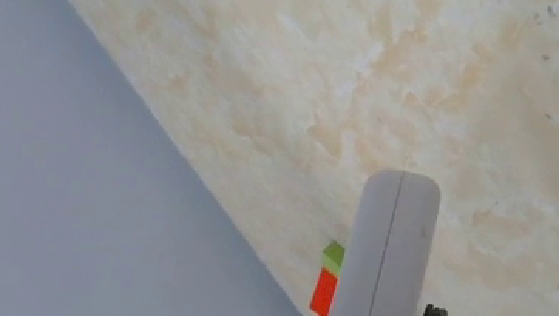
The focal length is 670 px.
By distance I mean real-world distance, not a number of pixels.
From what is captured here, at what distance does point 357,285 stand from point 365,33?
21.5 cm

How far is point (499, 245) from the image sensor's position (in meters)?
0.332

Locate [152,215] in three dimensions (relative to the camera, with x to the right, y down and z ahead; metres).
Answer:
(-0.138, 0.065, 0.764)

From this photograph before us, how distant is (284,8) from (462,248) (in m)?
0.163

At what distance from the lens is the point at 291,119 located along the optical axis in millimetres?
449

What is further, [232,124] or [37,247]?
[37,247]

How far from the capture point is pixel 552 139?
0.842 feet

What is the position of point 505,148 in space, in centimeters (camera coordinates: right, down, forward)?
(9.9, -0.5, 28.4)

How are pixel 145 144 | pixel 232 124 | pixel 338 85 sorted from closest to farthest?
pixel 338 85 → pixel 232 124 → pixel 145 144

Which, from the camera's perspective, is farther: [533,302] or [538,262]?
[533,302]

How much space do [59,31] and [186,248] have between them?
0.857 ft

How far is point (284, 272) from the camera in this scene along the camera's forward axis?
69.2cm

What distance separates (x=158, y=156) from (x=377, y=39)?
493 mm

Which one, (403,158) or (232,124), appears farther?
(232,124)

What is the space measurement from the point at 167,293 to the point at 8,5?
1.099ft

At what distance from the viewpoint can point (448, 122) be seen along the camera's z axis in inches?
12.13

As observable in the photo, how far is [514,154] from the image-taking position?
282 millimetres

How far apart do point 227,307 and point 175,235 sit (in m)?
0.104

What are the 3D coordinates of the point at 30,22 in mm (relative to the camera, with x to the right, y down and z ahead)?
(-249, -134, 744)

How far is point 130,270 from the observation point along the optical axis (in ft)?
2.462

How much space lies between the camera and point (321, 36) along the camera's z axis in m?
0.354

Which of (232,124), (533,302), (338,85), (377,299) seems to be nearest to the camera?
(377,299)

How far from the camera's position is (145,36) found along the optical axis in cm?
58.1
